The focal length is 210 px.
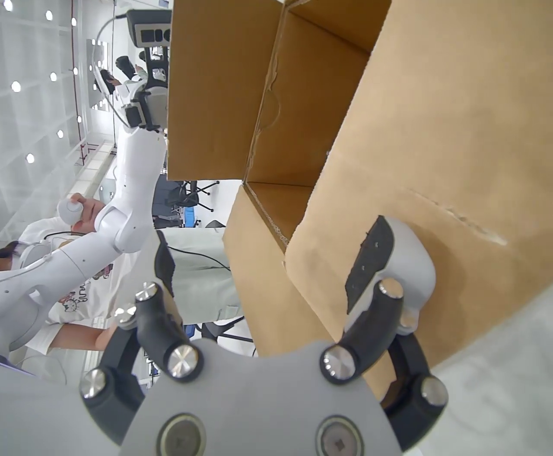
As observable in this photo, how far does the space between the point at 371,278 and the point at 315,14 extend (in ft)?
0.911

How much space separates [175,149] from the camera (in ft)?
0.883

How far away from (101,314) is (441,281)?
838mm

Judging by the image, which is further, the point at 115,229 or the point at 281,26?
the point at 115,229

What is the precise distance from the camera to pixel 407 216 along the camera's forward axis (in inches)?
4.09

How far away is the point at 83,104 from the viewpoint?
5.036 metres

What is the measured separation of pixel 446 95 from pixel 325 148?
10.99 inches

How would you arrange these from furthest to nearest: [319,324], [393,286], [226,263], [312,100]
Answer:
[226,263]
[312,100]
[319,324]
[393,286]

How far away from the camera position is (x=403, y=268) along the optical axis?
7.5 centimetres

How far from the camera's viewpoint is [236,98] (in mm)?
264

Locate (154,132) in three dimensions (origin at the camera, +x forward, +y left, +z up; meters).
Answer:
(0.387, 0.220, 0.163)

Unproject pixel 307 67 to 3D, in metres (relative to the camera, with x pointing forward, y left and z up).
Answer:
(0.268, -0.052, 0.203)

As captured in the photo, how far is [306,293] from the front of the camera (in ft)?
0.558

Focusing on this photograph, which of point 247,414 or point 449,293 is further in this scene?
point 449,293

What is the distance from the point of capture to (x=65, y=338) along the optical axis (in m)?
0.558

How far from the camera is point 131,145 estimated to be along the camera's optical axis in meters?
0.387

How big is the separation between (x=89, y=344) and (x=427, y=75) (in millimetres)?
916

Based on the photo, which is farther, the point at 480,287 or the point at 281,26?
the point at 281,26

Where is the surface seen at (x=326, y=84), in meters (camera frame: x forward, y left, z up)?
(0.291, -0.084, 0.194)

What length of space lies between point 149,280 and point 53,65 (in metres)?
7.141

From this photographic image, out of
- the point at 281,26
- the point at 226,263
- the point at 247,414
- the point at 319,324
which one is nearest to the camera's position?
the point at 247,414

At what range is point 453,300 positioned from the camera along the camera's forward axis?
0.085 metres

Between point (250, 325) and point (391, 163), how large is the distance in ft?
0.798
